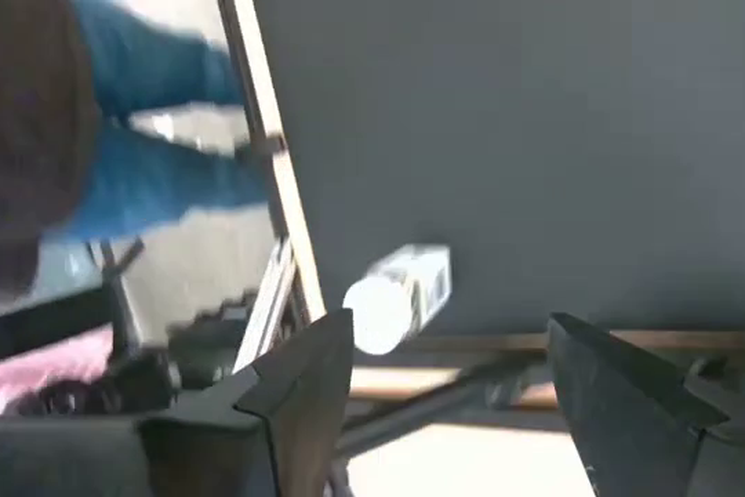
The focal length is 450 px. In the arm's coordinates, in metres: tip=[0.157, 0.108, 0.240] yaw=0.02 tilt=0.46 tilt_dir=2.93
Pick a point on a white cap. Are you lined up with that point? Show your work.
White cap: pixel (378, 298)
Where the gripper would land: (574, 198)
Gap right in the image ≈ -0.103 m
Gap up in the image ≈ -0.057 m
Image right, in the arm's axes = (cos(yaw), sin(yaw)) = (cos(0.02), sin(0.02)) = (1.000, 0.020)
Image up, in the arm's axes = (-sin(yaw), cos(yaw)) = (-0.020, 1.000)
Move = gap right × image right + gap up × image up = -0.103 × (1.000, 0.020) + (-0.057) × (-0.020, 1.000) = (-0.102, -0.059) m
Goal = tip + move = (0.157, 0.108) + (-0.102, -0.059) = (0.055, 0.049) m
Length of the move = √((-0.102)² + (-0.059)²) = 0.118 m
Lined up (within 0.02 m)? 0.118 ≥ 0.02, so no
